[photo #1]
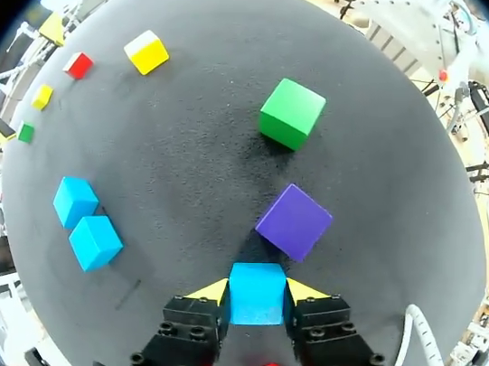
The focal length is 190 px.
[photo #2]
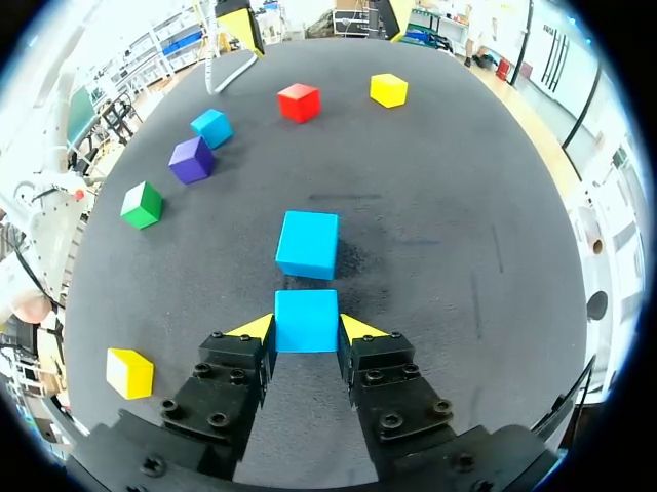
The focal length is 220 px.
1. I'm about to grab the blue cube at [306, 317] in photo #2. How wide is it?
2.8 centimeters.
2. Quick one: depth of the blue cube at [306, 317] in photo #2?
9.4 centimeters.
